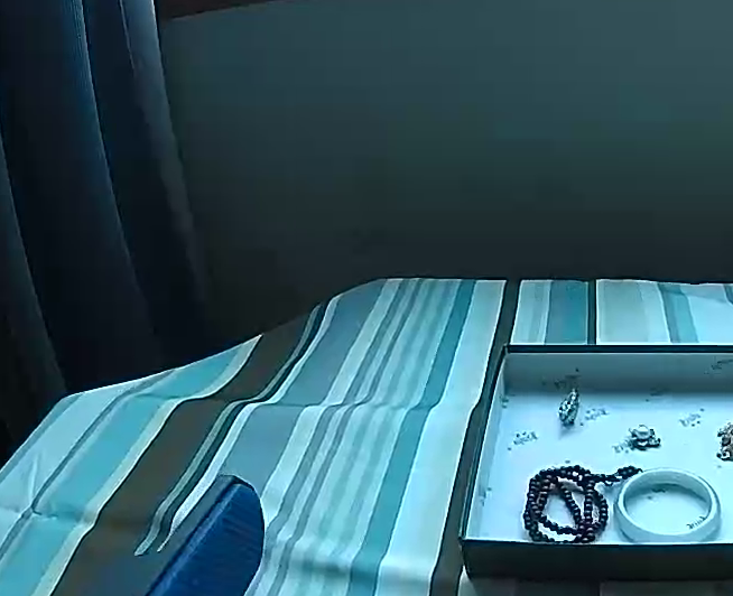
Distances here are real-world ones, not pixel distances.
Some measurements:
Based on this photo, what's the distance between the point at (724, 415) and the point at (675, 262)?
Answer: Approximately 19.4in
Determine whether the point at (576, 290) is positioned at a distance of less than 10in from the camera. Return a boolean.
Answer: False
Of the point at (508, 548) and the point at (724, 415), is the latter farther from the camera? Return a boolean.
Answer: True
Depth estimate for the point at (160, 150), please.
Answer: Approximately 38.2in
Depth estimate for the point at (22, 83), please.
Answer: Approximately 30.8in
